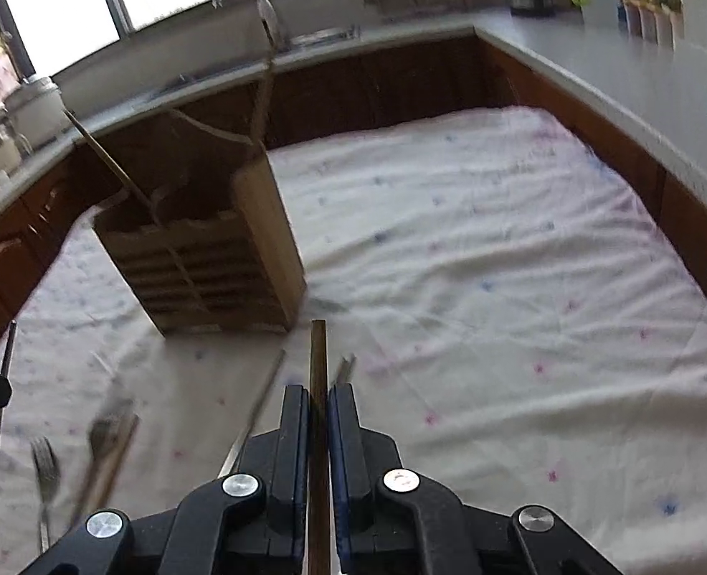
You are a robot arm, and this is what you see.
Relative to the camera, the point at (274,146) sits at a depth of 137.6 centimeters.
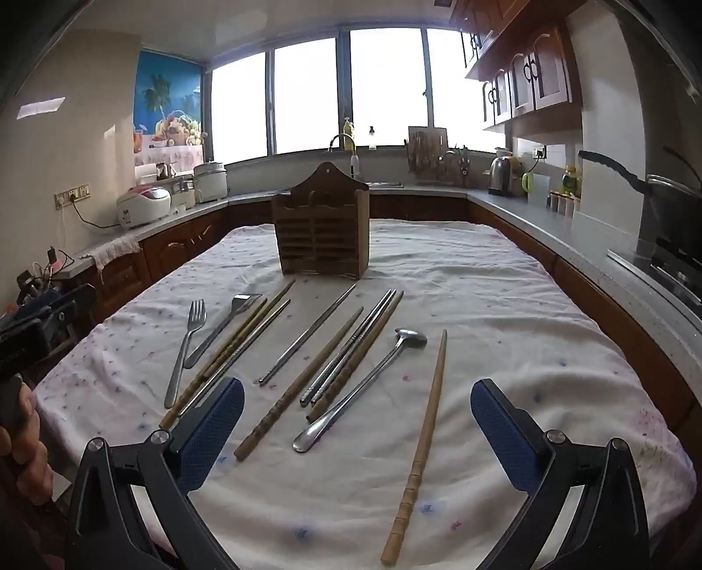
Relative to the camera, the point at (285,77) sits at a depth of 167.0 centimeters.
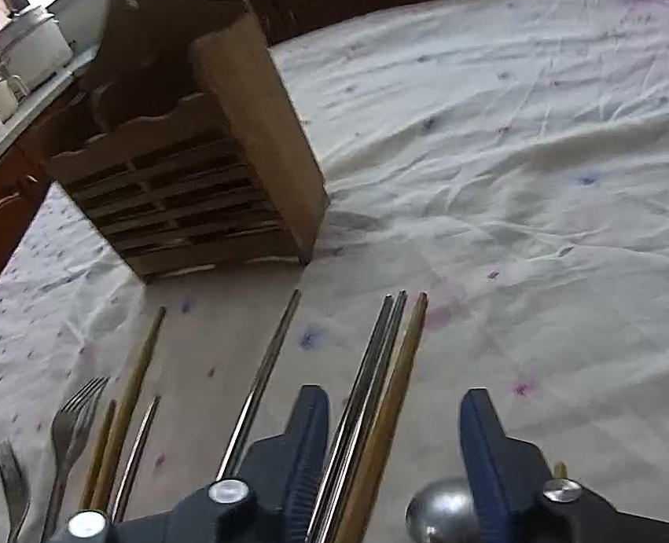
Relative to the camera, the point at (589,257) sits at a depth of 20.7 centimeters.
